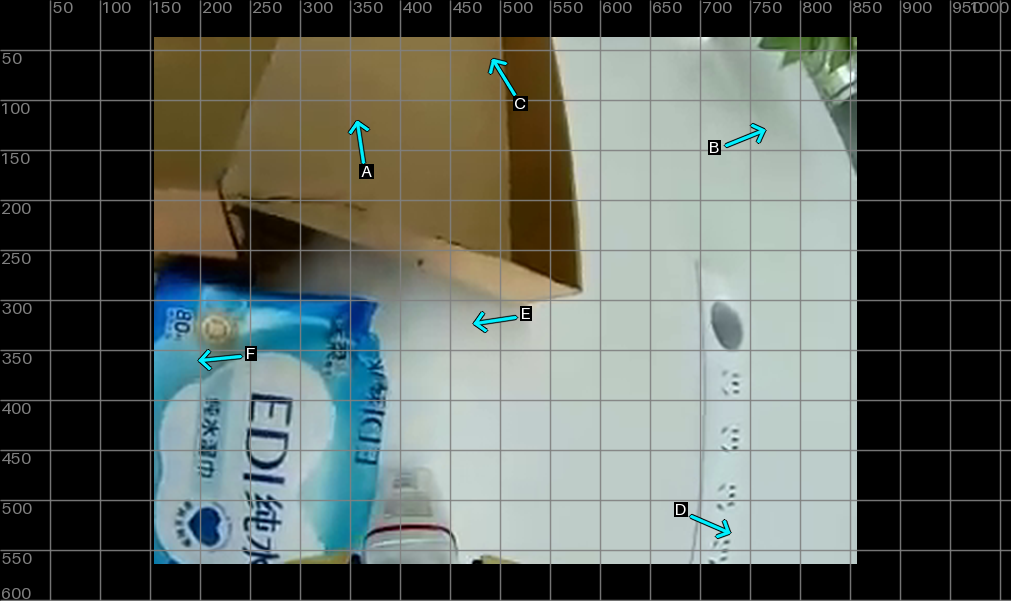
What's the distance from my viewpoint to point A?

About 17.1 cm.

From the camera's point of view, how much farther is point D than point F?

About 12.7 cm.

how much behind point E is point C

About 4.7 cm.

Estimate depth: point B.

About 47.7 cm.

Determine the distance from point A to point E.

About 11.9 cm.

